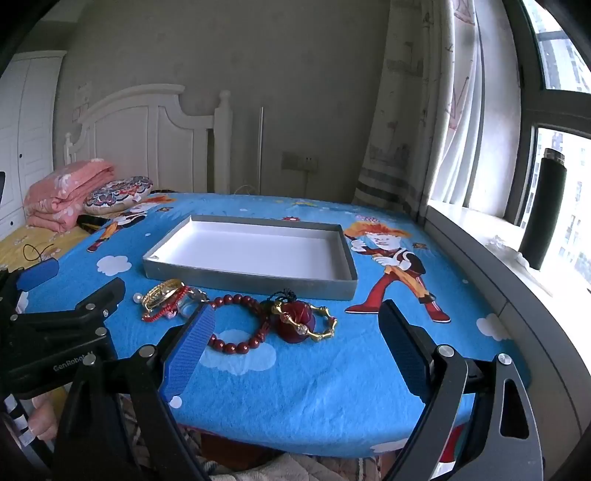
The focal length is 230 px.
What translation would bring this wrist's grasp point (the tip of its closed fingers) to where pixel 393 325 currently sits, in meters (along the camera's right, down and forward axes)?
(0.041, -0.002, -0.041)

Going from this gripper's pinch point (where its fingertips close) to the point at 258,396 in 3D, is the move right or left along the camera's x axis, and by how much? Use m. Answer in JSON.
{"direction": "left", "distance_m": 0.034}

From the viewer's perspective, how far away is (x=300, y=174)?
1.07m

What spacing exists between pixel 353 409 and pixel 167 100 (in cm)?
138.2

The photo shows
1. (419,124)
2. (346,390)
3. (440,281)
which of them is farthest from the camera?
(419,124)

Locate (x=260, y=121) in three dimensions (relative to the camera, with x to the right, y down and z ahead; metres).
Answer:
(-0.166, -0.561, 0.916)

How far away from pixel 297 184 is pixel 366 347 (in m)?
0.97

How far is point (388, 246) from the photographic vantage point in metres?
0.43

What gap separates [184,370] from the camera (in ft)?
0.23

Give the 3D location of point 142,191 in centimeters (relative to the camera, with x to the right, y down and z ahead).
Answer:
(-67.5, -23.7, 81.0)

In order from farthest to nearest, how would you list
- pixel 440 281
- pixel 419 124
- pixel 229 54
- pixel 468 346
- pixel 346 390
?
pixel 229 54 > pixel 419 124 > pixel 440 281 > pixel 468 346 > pixel 346 390

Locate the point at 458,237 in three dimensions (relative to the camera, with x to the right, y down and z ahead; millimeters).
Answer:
(339, -17, 392)

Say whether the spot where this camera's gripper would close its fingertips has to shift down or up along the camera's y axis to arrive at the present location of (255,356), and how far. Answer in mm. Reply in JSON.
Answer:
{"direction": "down", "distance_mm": 70}

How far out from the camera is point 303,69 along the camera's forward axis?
2.742 ft

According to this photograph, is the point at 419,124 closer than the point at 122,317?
No

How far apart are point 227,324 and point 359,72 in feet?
3.72

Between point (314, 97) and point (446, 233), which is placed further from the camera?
point (314, 97)

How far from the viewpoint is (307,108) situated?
92.6cm

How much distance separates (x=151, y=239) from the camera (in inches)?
15.18

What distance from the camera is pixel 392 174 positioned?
0.73m

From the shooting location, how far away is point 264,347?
210 millimetres

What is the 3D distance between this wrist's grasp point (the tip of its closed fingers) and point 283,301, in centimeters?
12.5

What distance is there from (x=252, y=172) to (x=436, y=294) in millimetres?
988

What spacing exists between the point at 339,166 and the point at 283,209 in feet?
1.98

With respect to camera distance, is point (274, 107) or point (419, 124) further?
point (274, 107)

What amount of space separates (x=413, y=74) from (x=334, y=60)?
0.43 m

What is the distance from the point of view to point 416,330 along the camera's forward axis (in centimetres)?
7.7
